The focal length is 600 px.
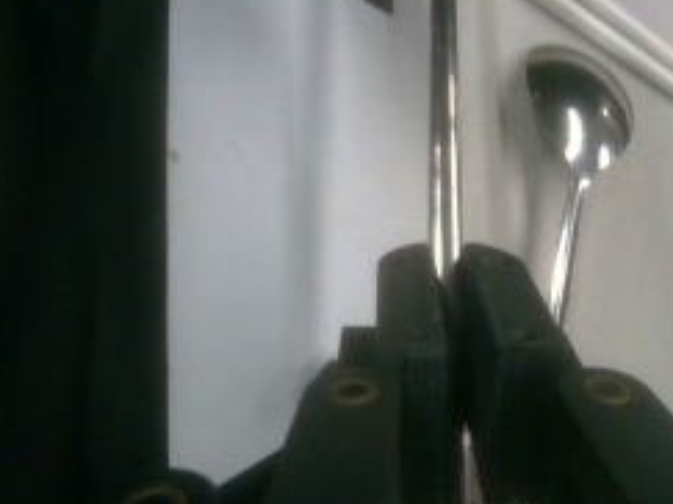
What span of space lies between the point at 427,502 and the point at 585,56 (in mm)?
164

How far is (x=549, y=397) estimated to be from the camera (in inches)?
2.78

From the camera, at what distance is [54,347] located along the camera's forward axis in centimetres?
21.4

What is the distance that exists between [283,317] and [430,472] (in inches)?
3.76

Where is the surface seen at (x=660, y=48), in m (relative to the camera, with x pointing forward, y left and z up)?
(0.196, -0.111, 0.070)

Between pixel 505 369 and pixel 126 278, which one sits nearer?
pixel 505 369

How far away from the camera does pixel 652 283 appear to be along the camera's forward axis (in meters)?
0.180

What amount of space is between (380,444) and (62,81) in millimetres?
215

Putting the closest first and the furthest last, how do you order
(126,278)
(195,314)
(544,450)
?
(544,450)
(195,314)
(126,278)

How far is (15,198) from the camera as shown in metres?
0.214

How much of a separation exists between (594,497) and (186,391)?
123mm

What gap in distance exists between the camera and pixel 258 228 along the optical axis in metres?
0.171

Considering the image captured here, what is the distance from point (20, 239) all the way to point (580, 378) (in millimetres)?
198

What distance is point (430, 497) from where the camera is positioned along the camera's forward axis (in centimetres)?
7.6

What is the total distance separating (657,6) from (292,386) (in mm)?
177

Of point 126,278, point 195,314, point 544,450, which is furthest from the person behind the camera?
point 126,278

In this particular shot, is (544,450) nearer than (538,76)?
Yes

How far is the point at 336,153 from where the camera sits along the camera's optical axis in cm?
17.7

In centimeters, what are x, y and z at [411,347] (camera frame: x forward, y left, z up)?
(7.7, -1.0, -1.2)

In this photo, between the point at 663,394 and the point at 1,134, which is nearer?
the point at 663,394

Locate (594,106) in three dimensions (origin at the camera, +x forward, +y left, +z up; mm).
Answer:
(177, -79, 44)

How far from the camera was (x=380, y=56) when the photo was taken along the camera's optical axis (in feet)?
0.606

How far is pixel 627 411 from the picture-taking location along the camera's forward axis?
0.208 ft
